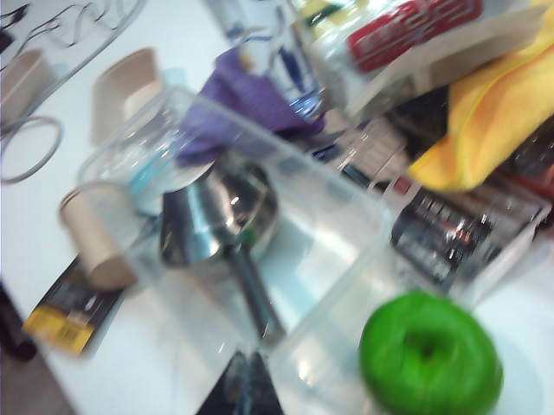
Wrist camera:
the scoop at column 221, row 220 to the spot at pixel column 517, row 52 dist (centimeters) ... 22.5
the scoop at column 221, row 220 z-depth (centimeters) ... 31.4
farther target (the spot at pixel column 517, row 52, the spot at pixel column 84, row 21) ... spot at pixel column 84, row 21
